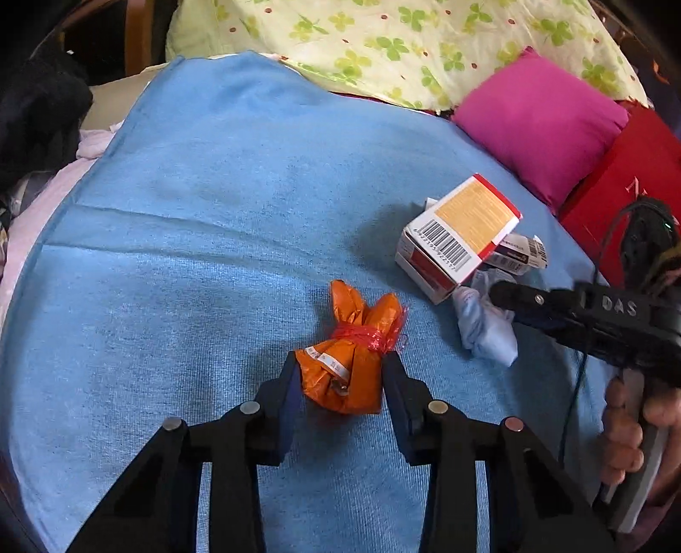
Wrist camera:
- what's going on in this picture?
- a black gripper is around a small orange wrapped bundle on a blue cloth, with small boxes, a pink pillow and a hand holding another black tool nearby.
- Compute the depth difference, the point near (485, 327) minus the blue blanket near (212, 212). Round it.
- Approximately -0.04 metres
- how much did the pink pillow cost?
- can't tell from the photo
